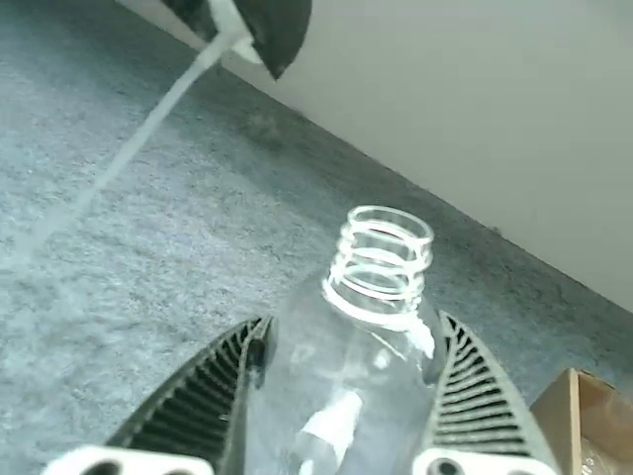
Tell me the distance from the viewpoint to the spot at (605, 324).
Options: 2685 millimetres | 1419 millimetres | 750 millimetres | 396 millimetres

396 millimetres

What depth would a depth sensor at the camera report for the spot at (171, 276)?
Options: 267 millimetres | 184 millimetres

267 millimetres

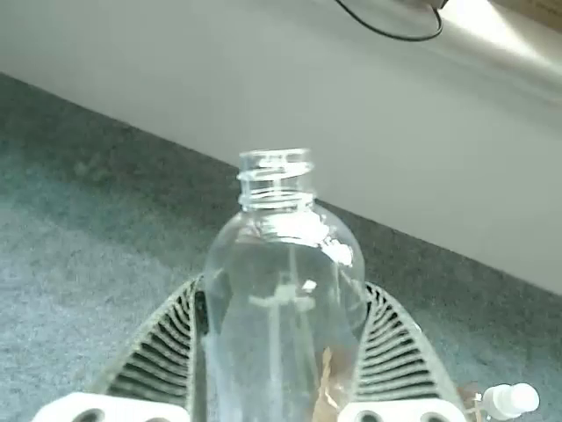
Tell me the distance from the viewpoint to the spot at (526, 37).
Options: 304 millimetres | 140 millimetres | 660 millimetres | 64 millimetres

304 millimetres

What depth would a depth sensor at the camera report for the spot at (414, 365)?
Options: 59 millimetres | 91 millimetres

91 millimetres

